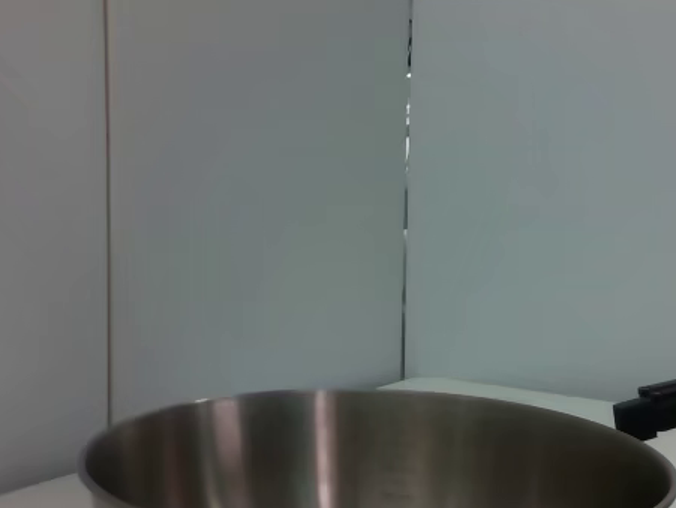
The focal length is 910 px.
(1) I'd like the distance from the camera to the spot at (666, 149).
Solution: 0.811 meters.
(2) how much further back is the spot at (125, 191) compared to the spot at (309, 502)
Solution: 0.219 meters.
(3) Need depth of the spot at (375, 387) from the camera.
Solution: 0.911 meters.
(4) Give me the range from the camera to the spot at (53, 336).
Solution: 0.596 meters.
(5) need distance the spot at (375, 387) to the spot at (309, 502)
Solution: 0.493 meters.
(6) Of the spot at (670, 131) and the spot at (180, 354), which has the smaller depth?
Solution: The spot at (180, 354).
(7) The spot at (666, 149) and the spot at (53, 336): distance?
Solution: 0.539 meters.
